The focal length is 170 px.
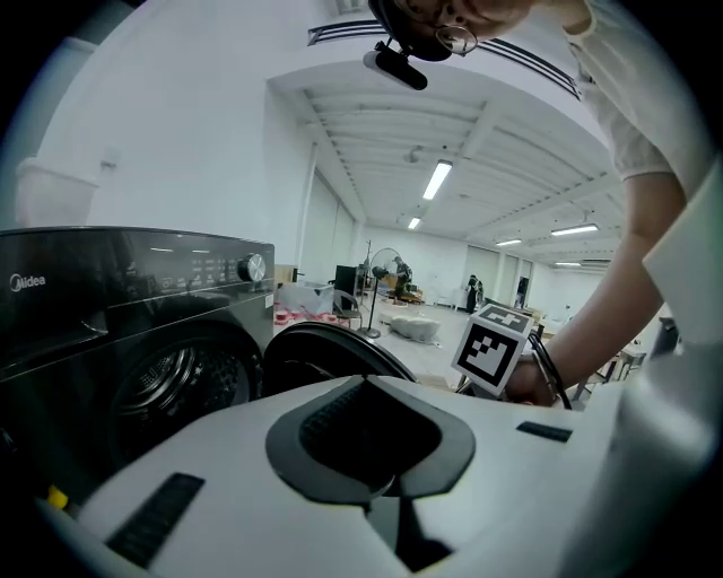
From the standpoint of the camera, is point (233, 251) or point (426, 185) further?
point (426, 185)

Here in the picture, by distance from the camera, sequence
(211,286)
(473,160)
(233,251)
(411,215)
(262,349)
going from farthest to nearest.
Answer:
(411,215), (473,160), (262,349), (233,251), (211,286)

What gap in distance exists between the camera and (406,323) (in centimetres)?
287.9

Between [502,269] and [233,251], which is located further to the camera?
[502,269]

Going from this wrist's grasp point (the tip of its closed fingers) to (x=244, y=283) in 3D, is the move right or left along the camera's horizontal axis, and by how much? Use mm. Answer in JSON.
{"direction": "left", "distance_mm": 268}

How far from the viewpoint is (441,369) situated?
6.481 ft

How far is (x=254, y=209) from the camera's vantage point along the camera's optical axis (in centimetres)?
128.9

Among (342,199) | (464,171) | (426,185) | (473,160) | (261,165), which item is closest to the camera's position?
(261,165)

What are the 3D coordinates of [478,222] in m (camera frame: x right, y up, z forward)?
(3.472, 2.059, 4.207)

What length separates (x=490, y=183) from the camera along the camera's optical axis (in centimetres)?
227.3

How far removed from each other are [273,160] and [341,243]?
3.33 meters

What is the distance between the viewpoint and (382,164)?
2589 mm

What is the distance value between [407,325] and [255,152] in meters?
3.05

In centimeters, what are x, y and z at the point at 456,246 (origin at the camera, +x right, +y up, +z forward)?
(340.9, 163.1, 541.9)

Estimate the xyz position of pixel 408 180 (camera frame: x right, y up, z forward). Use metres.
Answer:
(0.958, 2.249, 2.955)

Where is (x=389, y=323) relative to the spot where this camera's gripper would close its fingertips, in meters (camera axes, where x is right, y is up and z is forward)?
(0.595, -0.587, 3.366)

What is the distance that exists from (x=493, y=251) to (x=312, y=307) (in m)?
6.70

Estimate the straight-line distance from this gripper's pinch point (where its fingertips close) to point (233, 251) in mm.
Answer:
354

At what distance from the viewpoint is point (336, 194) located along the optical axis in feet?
11.70

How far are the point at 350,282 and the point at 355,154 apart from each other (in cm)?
233.5

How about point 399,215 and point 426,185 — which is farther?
point 399,215

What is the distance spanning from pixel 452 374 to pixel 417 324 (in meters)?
1.05

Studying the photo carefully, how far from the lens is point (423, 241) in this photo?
18.151 feet

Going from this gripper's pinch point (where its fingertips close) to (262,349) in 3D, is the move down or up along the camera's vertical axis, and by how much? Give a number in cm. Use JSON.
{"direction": "down", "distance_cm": 10.8}

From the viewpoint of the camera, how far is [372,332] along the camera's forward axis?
285.4 cm

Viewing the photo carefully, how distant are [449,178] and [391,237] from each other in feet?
10.27

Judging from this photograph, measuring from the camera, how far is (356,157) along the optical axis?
2490 millimetres
